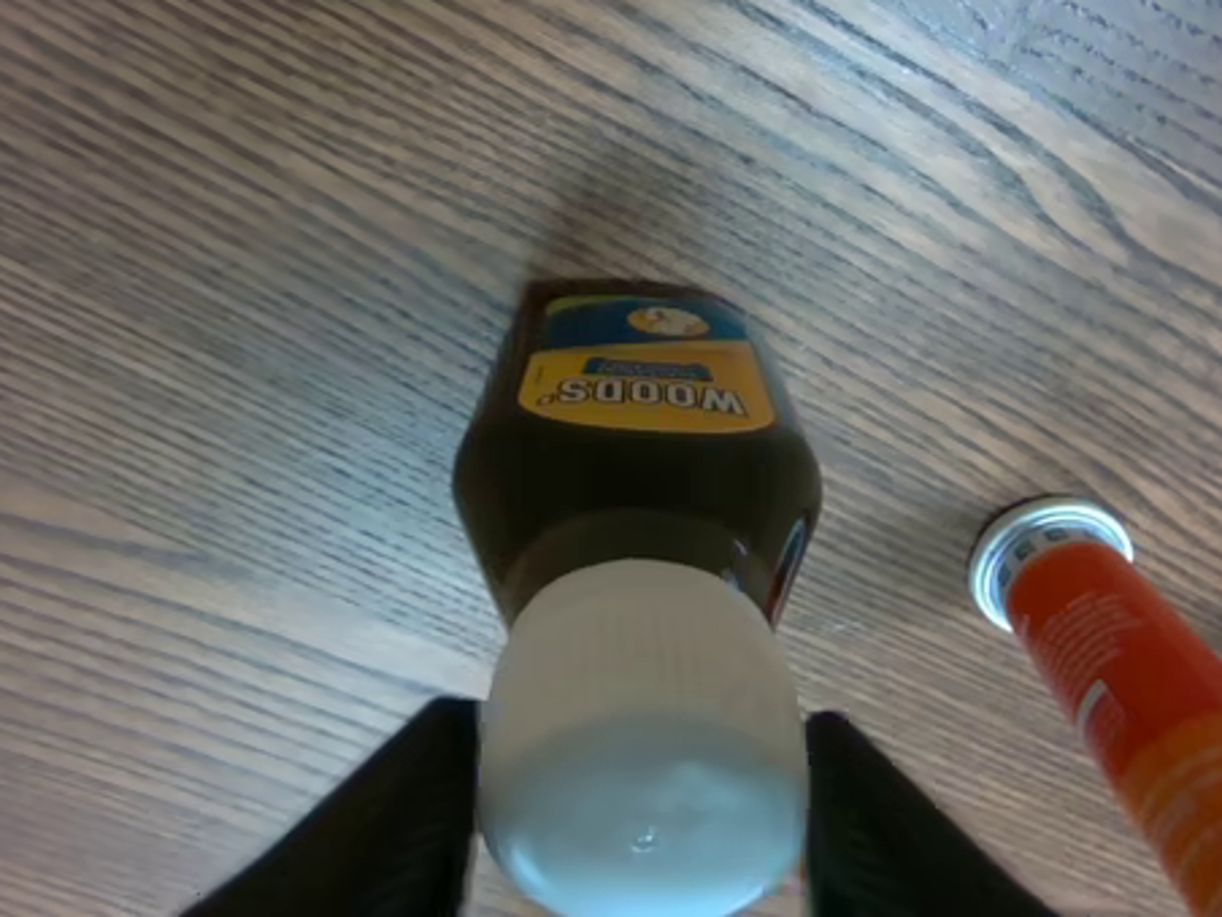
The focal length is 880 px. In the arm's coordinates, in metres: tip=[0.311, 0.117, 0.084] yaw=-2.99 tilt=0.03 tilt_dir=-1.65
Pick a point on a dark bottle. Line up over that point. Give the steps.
Dark bottle: pixel (639, 458)
Going straight down, the gripper lands at: (629, 744)
Gap right in the picture ≈ 0.000 m
Gap up in the picture ≈ 0.021 m
Picture right, in the arm's axes = (cos(yaw), sin(yaw)) = (cos(-2.99), sin(-2.99)) = (-0.989, -0.151)
Picture up, in the arm's axes = (-sin(yaw), cos(yaw)) = (0.151, -0.989)
Move = gap right × picture right + gap up × picture up = 0.000 × (-0.989, -0.151) + 0.021 × (0.151, -0.989) = (0.003, -0.021) m
New position = tip + move = (0.311, 0.117) + (0.003, -0.021) = (0.314, 0.096) m
Distance to move = √(0.003² + (-0.021)²) = 0.021 m
Already lined up (within 0.02 m)? 0.021 ≥ 0.02, so no
